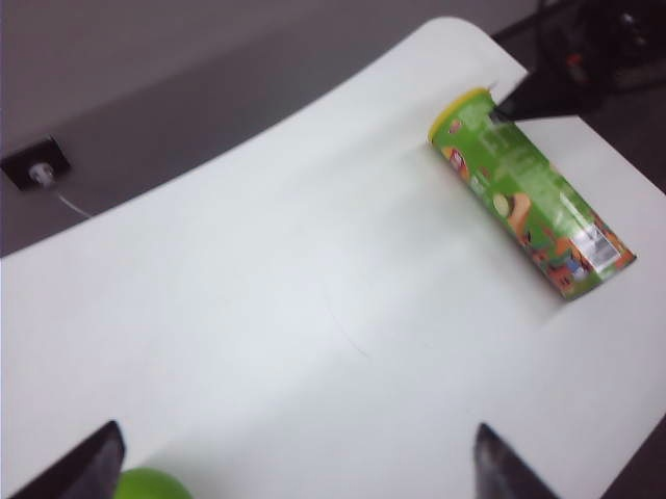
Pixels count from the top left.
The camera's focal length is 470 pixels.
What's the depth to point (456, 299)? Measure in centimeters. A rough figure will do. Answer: 42cm
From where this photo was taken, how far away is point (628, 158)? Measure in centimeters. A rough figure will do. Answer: 147cm
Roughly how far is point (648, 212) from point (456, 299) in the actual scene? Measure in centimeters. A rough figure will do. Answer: 25cm
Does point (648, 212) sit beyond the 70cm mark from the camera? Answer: No
